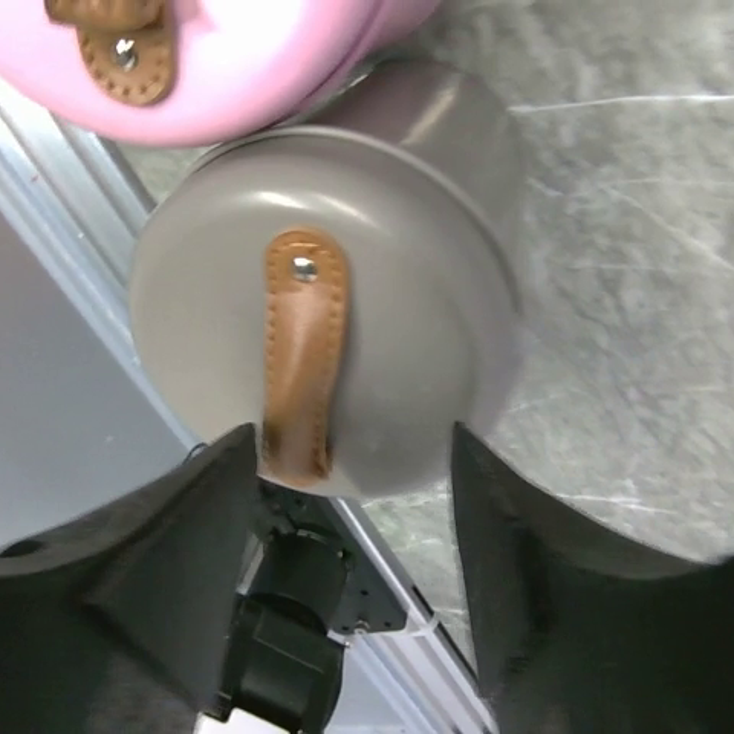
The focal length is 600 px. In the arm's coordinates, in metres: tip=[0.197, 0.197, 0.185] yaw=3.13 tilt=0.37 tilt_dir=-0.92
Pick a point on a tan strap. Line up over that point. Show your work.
Tan strap: at (308, 279)
Going straight down, the gripper lands at: (360, 416)
Gap right in the image ≈ -0.010 m
Gap up in the image ≈ 0.039 m
Image right, in the arm's axes = (cos(yaw), sin(yaw)) = (cos(3.13), sin(3.13)) = (-1.000, 0.012)
Image up, in the arm's axes = (-sin(yaw), cos(yaw)) = (-0.012, -1.000)
Move = gap right × image right + gap up × image up = -0.010 × (-1.000, 0.012) + 0.039 × (-0.012, -1.000) = (0.010, -0.039) m
Target = tip + move = (0.197, 0.197) + (0.010, -0.039) = (0.207, 0.158) m
Length of the move = √(0.010² + (-0.039)²) = 0.040 m
Lined up to begin with (within 0.02 m)? 0.040 ≥ 0.02, so no
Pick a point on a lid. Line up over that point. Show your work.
Lid: at (430, 350)
Going straight down, the gripper lands at: (360, 416)
Gap right in the image ≈ 0.018 m
Gap up in the image ≈ 0.022 m
Image right, in the arm's axes = (cos(yaw), sin(yaw)) = (cos(3.13), sin(3.13)) = (-1.000, 0.012)
Image up, in the arm's axes = (-sin(yaw), cos(yaw)) = (-0.012, -1.000)
Move = gap right × image right + gap up × image up = 0.018 × (-1.000, 0.012) + 0.022 × (-0.012, -1.000) = (-0.018, -0.022) m
Target = tip + move = (0.197, 0.197) + (-0.018, -0.022) = (0.179, 0.175) m
Length of the move = √((-0.018)² + (-0.022)²) = 0.028 m
Lined up to begin with (within 0.02 m)? 0.028 ≥ 0.02, so no
